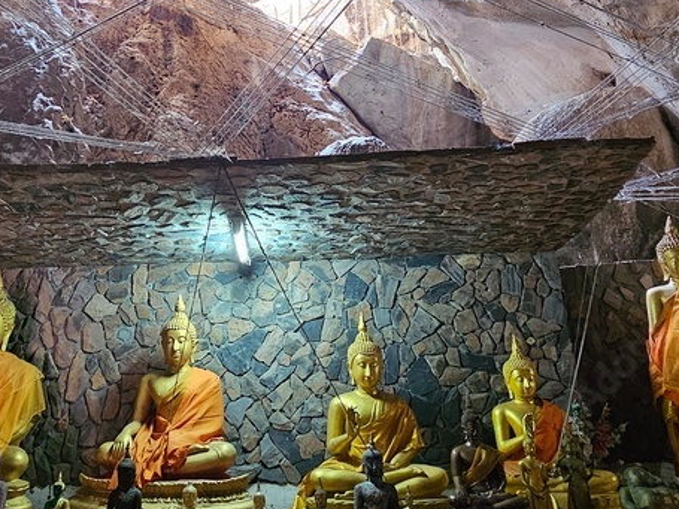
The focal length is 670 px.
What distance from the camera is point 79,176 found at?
483 cm

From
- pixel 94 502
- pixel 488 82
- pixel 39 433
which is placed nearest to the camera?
pixel 94 502

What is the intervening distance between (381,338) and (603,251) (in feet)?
12.5

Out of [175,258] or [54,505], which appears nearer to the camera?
[54,505]

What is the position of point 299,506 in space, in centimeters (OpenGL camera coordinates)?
(-39, -211, -596)

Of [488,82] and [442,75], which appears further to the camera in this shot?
[442,75]

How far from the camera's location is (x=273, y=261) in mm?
7473

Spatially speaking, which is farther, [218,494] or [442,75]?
[442,75]

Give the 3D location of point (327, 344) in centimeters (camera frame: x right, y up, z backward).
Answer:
(-18, -93, -740)

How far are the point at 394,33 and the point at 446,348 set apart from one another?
5919 mm

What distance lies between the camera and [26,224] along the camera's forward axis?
18.9 feet

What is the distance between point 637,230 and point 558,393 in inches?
126

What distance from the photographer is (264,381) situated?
7.33 m

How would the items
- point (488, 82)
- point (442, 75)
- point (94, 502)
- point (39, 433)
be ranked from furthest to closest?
point (442, 75), point (488, 82), point (39, 433), point (94, 502)

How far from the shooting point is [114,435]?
7.00 meters

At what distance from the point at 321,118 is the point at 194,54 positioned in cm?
275

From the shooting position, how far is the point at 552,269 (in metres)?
7.45

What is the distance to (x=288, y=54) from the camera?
553cm

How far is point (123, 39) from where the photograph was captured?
38.6 feet

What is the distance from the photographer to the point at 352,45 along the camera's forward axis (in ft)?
39.1

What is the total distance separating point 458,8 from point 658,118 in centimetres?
336

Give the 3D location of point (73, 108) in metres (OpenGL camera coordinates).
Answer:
(-4.20, 2.31, -9.84)

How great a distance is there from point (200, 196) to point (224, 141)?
53cm
